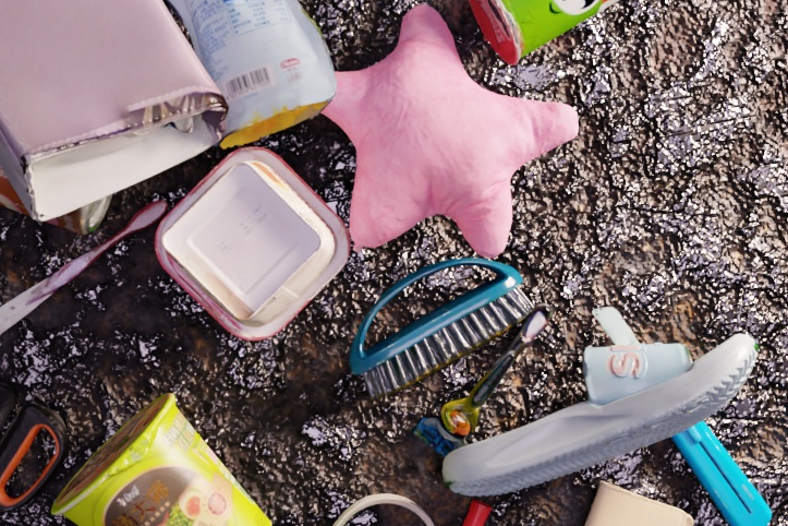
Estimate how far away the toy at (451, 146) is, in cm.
71.8
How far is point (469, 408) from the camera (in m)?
0.75
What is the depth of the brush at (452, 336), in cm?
73.8
